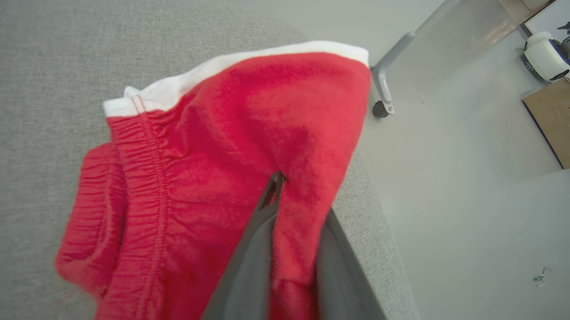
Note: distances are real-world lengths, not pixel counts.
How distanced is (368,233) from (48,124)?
26.4cm

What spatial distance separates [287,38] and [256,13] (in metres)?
0.053

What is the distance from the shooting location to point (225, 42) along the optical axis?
22.8 cm

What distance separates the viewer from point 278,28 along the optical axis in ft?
0.934

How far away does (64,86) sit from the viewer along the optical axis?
14.8 cm

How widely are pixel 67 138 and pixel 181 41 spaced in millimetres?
127

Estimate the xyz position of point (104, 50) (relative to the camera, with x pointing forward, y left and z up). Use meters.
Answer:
(0.170, 0.145, 0.088)

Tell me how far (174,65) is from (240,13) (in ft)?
0.424

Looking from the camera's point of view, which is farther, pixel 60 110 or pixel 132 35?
pixel 132 35

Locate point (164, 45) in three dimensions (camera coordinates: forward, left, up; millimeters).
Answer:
(195, 108, 104)

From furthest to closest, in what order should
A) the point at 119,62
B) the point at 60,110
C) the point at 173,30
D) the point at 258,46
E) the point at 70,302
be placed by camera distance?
1. the point at 258,46
2. the point at 173,30
3. the point at 119,62
4. the point at 60,110
5. the point at 70,302

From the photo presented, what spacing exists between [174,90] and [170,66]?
8.2cm

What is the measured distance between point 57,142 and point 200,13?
187mm

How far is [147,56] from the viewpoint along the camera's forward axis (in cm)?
18.3

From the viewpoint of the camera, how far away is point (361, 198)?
223 millimetres

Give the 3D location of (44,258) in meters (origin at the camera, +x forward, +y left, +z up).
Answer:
(0.112, 0.131, -0.054)

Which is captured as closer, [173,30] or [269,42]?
[173,30]

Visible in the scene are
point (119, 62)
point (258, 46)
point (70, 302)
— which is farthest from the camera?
point (258, 46)

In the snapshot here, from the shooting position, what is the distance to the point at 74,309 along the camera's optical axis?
0.361 feet

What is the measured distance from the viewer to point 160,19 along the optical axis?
0.678 ft

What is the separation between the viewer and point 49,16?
0.165m

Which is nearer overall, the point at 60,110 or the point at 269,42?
the point at 60,110

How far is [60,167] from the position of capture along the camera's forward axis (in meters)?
0.130
